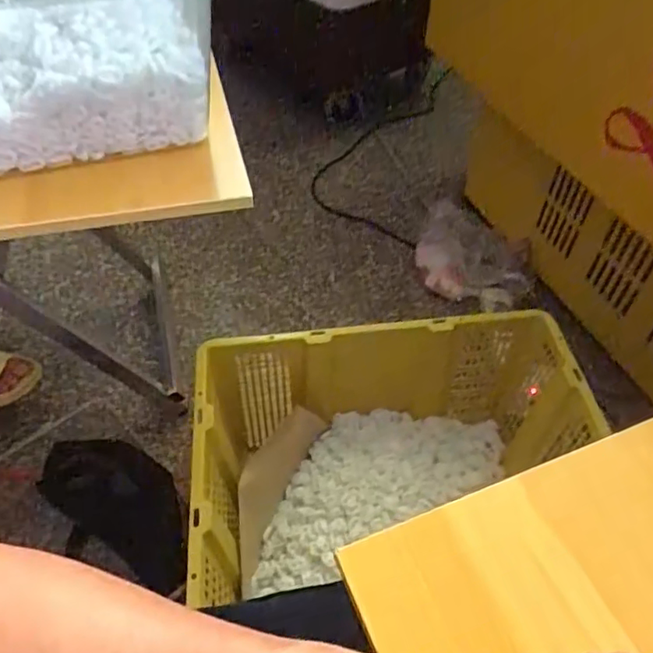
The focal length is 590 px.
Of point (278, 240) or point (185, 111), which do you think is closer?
point (185, 111)

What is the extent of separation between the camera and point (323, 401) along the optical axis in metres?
0.84

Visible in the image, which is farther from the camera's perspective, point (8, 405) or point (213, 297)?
point (213, 297)

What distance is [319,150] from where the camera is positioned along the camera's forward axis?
52.44 inches

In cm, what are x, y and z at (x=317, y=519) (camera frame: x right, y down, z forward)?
(-1.2, 25.4, 77.4)

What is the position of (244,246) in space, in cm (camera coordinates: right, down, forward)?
(-16.6, -16.2, 119.1)

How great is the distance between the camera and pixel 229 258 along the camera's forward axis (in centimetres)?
117.3

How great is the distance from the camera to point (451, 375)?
845mm

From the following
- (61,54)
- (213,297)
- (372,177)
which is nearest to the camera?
(61,54)

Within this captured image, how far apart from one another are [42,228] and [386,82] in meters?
0.99

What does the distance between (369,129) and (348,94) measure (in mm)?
96

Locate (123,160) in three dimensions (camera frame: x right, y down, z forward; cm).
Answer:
(-17.9, -14.7, 51.9)

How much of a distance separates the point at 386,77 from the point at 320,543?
97.2 centimetres

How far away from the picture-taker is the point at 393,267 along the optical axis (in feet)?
3.74

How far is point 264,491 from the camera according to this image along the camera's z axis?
0.77 metres

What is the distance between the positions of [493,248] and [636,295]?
252mm

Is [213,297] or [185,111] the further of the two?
[213,297]

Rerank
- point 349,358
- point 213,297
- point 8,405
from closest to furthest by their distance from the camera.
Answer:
point 349,358, point 8,405, point 213,297

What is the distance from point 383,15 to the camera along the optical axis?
44.53 inches

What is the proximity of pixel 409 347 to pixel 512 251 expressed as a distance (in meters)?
0.39

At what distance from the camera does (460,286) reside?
1.10 meters

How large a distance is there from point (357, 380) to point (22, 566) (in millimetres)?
594

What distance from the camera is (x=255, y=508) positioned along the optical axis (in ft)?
2.52
